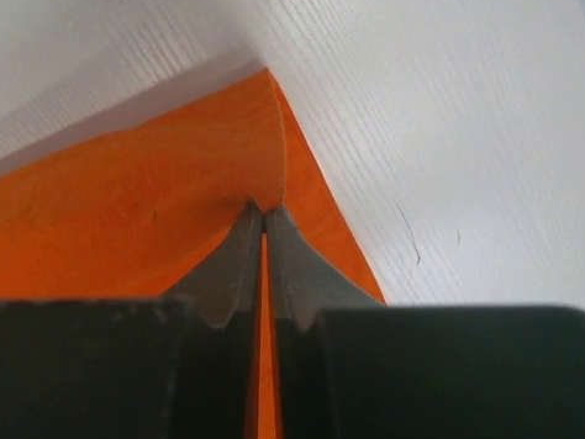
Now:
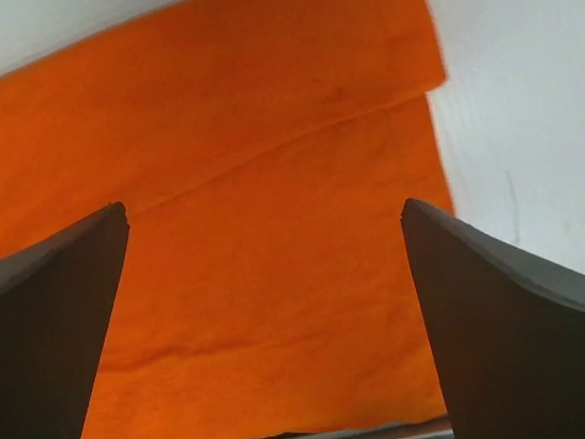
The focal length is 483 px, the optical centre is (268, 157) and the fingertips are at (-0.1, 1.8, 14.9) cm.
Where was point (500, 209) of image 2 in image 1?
[396, 233]
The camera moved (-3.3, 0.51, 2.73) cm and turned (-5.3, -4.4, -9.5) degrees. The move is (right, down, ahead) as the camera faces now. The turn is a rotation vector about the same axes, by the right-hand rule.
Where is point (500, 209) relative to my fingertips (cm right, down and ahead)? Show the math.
Match in image 1: (396, 233)
Lens distortion: small
Corrected for the turn = (396, 233) rotated by (5.3, 4.4, 9.5) degrees = (424, 212)
Shift in x = 424 - 500 = -76 px
Pixels from centre = 424 - 268 = 156 px
Depth = (focal length · move right - pixels from centre · move ahead) / shift = (483 · (-3.3) - 156 · 2.73) / (-76) = (-1593.9 - 425.88) / (-76) = -2019.78 / (-76) = 26.6 cm
Right of the camera = (x - centre x) · depth / focal length = (500 - 268) · 26.6 / 483 = 12.8 cm
Down from the camera = (y - centre y) · depth / focal length = (209 - 157) · 26.6 / 483 = 2.9 cm
Offset = (right, down, depth) - fingertips = (12.8, 2.9, 26.6) - (-0.1, 1.8, 14.9) = (12.9, 1.1, 11.7) cm
Would closing now pinch that exact spot? no
